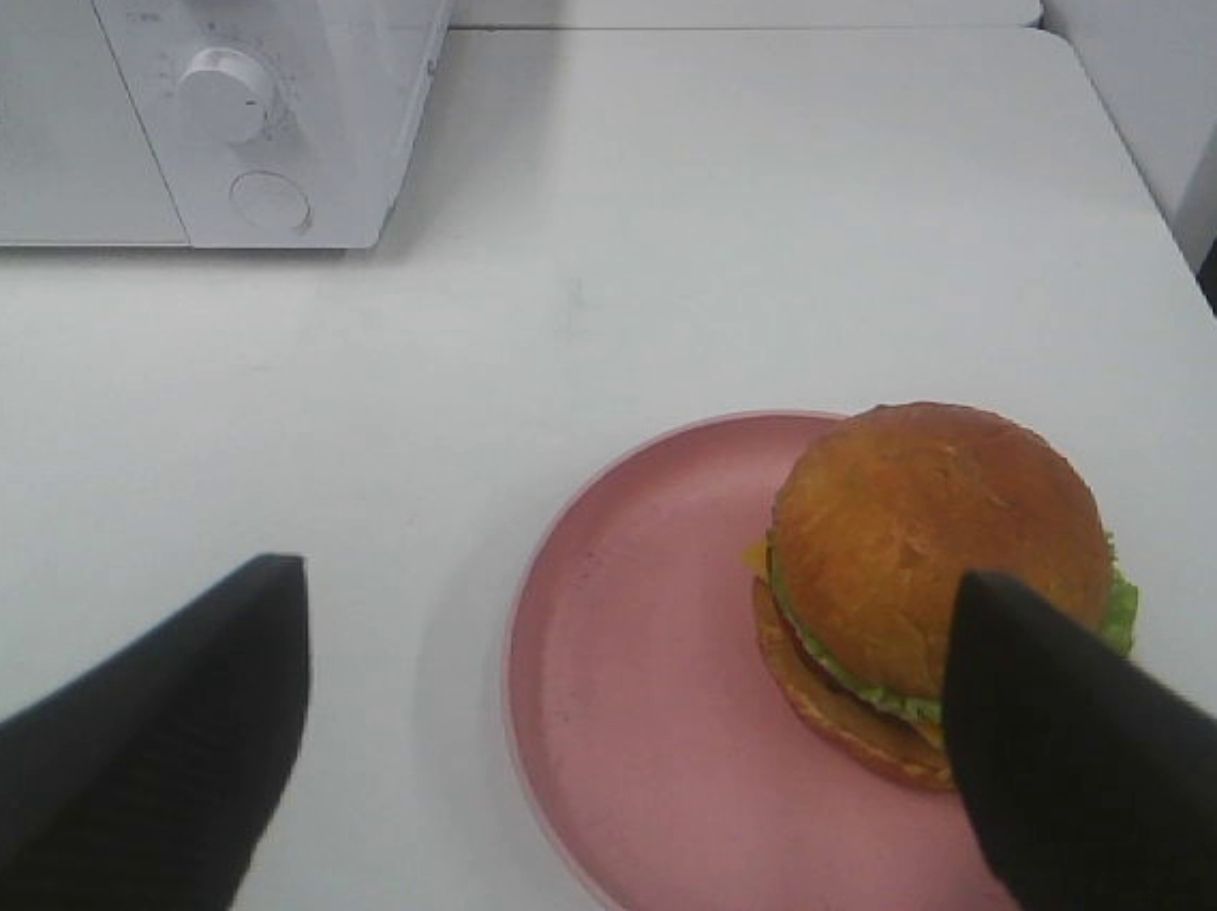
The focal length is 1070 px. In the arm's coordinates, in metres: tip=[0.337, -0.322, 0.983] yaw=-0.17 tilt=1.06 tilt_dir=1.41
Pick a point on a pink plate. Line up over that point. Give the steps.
Pink plate: pixel (640, 678)
Going straight down, the gripper lands: below the picture
Error right in the picture ≈ 0.002 m
Error up in the picture ≈ 0.099 m
Picture right, in the arm's axes = (cos(yaw), sin(yaw)) = (cos(-0.17), sin(-0.17)) = (0.986, -0.169)
Picture up, in the arm's axes = (-sin(yaw), cos(yaw)) = (0.169, 0.986)
Move = error right * picture right + error up * picture up = 0.002 * (0.986, -0.169) + 0.099 * (0.169, 0.986) = (0.019, 0.097) m
Target = tip + move = (0.337, -0.322) + (0.019, 0.097) = (0.356, -0.225) m
Distance to move = sqrt(0.019^2 + 0.097^2) = 0.099 m
Lined up already (within 0.02 m)? 0.099 >= 0.02, so no
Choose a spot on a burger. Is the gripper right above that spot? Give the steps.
Burger: pixel (929, 537)
Going straight down, the gripper lands: below the picture
Error right in the picture ≈ 0.083 m
Error up in the picture ≈ 0.100 m
Picture right, in the arm's axes = (cos(yaw), sin(yaw)) = (cos(-0.17), sin(-0.17)) = (0.986, -0.169)
Picture up, in the arm's axes = (-sin(yaw), cos(yaw)) = (0.169, 0.986)
Move = error right * picture right + error up * picture up = 0.083 * (0.986, -0.169) + 0.100 * (0.169, 0.986) = (0.099, 0.085) m
Target = tip + move = (0.337, -0.322) + (0.099, 0.085) = (0.436, -0.237) m
Distance to move = sqrt(0.099^2 + 0.085^2) = 0.130 m
Lined up (within 0.02 m)? 0.130 >= 0.02, so no
